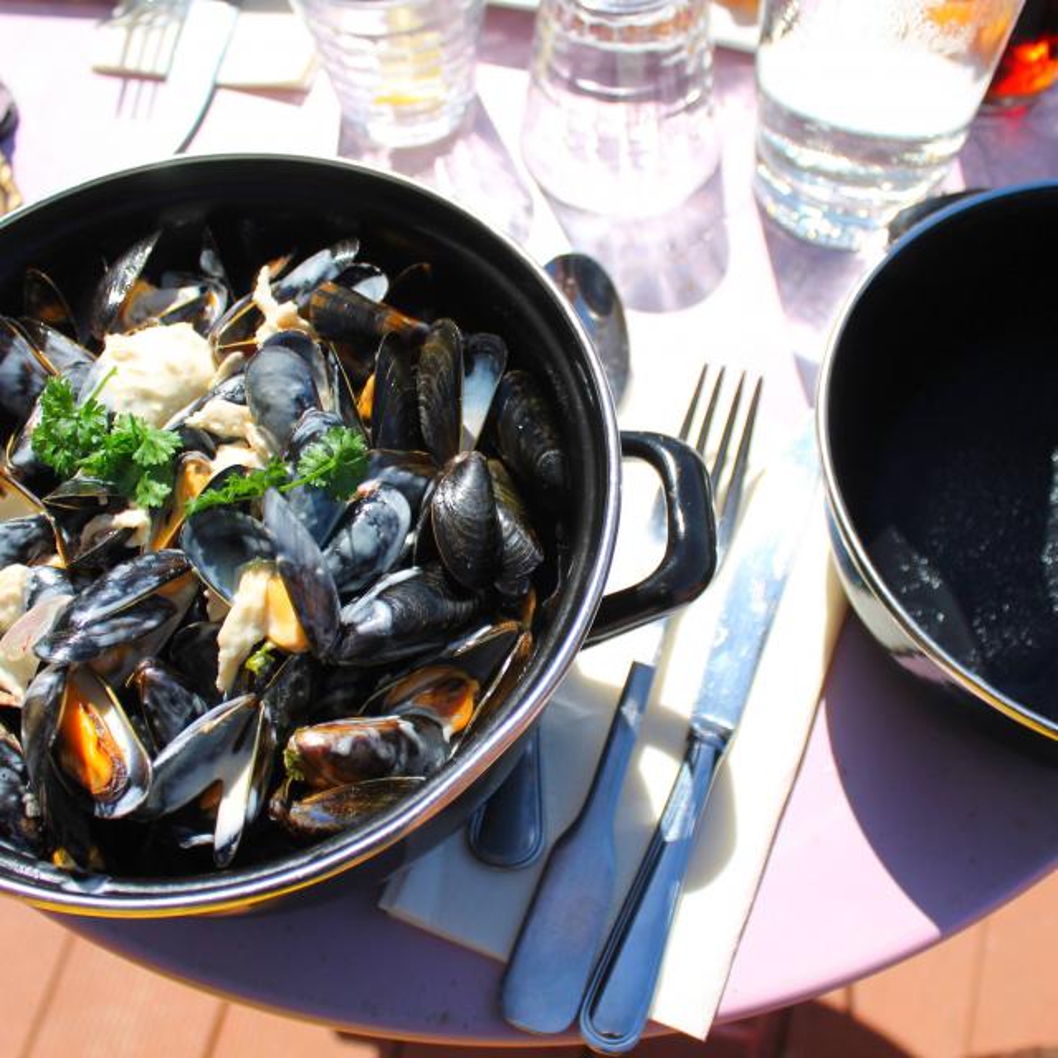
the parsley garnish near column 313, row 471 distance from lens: 0.387m.
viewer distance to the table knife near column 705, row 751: 0.415m.
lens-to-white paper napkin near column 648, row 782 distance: 0.415m.
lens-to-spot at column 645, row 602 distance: 0.366m.
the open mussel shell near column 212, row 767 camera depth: 0.365m.
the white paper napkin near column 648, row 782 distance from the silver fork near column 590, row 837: 0.025m.
